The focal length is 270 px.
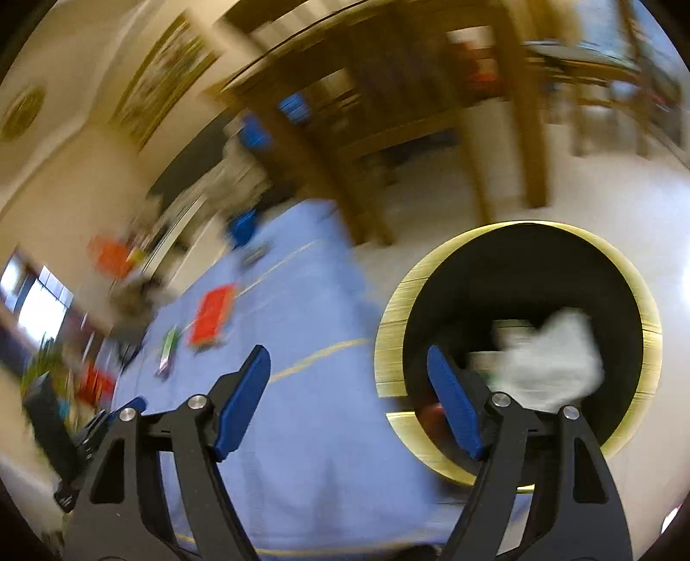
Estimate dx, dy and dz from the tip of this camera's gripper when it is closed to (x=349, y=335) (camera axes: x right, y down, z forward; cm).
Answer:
(0.1, 1.4, 10.5)

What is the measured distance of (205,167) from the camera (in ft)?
7.244

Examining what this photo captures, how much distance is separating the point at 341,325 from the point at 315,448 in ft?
0.374

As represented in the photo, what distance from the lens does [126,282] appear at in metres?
1.382

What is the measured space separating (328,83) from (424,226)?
1.982ft

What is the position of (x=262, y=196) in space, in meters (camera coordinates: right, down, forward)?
(-0.569, -0.544, 1.655)

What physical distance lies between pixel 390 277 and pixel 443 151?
0.811 metres

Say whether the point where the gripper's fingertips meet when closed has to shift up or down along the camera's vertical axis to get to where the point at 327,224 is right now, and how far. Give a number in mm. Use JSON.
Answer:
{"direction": "up", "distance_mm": 119}

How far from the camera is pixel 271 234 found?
0.416 meters

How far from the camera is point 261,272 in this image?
1.235 ft

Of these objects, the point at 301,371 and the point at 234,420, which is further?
the point at 301,371

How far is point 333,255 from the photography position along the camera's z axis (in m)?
0.332

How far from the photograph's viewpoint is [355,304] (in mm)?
266

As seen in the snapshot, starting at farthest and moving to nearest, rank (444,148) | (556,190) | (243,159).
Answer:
(243,159), (444,148), (556,190)

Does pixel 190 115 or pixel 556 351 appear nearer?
pixel 556 351

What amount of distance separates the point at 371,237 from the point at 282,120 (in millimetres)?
566

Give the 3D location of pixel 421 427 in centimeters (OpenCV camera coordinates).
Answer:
(5.1, 10.2, 15.7)

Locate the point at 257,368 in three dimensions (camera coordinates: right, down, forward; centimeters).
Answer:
(-3.7, 3.7, 10.1)

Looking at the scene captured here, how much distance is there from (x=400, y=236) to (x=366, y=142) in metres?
0.419

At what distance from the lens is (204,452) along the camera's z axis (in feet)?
0.174

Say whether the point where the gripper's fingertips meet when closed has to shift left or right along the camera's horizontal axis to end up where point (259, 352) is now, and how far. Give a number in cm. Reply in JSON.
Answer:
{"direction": "left", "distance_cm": 3.9}

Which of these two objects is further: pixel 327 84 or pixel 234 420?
pixel 327 84

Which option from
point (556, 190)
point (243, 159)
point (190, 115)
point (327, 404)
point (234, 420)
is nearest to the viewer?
point (234, 420)

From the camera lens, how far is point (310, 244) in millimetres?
357

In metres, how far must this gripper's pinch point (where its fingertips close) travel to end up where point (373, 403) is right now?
0.080

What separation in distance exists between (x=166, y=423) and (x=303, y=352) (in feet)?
0.602

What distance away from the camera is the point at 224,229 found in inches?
60.59
